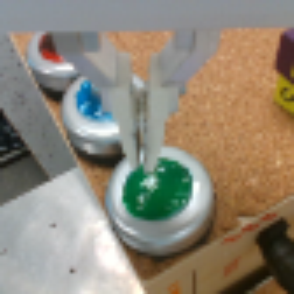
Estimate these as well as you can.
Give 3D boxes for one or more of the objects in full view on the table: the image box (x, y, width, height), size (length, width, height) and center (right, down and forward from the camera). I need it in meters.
1. silver bowl with green pushpins: [105, 147, 109, 109]; [0.066, 0.060, 0.043]; [0.009, 0.038, 0.235] m

